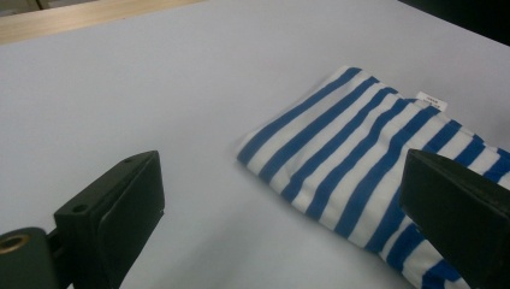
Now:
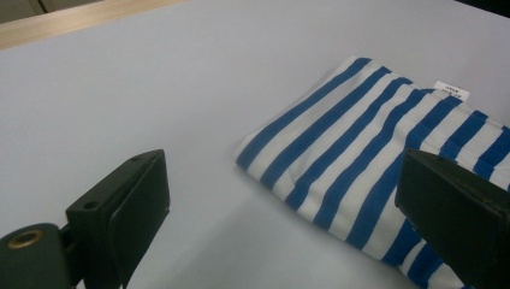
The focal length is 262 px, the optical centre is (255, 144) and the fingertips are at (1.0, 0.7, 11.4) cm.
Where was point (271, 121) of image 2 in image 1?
[269, 121]
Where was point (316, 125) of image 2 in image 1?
[311, 127]
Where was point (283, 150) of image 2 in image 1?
[280, 148]
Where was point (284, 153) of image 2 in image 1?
[281, 151]
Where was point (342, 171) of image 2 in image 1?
[332, 168]
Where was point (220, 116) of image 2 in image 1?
[222, 115]
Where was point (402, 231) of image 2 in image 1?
[383, 221]
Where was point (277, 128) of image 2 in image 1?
[275, 128]
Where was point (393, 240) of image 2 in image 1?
[376, 228]
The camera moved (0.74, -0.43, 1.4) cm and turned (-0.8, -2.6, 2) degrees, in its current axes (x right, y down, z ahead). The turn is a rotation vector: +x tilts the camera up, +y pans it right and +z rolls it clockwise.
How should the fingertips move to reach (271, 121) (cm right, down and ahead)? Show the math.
Match in image 1: (269, 121)
Lens distortion: small
Without the rotation = (269, 121) rotated by (0.8, 2.6, -2) degrees = (280, 117)
Disparity in x = 280 - 271 = 9 px, too small to triangulate
Depth ≈ 18.9 cm
Right of the camera = (x - centre x) * depth / focal length = (271 - 255) * 18.9 / 262 = 1.2 cm
Down from the camera = (y - centre y) * depth / focal length = (121 - 144) * 18.9 / 262 = -1.7 cm
From the fingertips = (right, down, depth) - fingertips = (1.2, -1.7, 18.9) - (1.0, 0.7, 11.4) = (0.2, -2.4, 7.5) cm
Would the fingertips close on that exact spot? no
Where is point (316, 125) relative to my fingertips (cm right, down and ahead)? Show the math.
Match in image 1: (311, 127)
Lens distortion: small
Without the rotation = (311, 127) rotated by (0.8, 2.6, -2) degrees = (323, 121)
Disparity in x = 323 - 316 = 7 px, too small to triangulate
Depth ≈ 18.0 cm
Right of the camera = (x - centre x) * depth / focal length = (316 - 255) * 18.0 / 262 = 4.2 cm
Down from the camera = (y - centre y) * depth / focal length = (125 - 144) * 18.0 / 262 = -1.3 cm
From the fingertips = (right, down, depth) - fingertips = (4.2, -1.3, 18.0) - (1.0, 0.7, 11.4) = (3.2, -2.0, 6.6) cm
Would the fingertips close on that exact spot? no
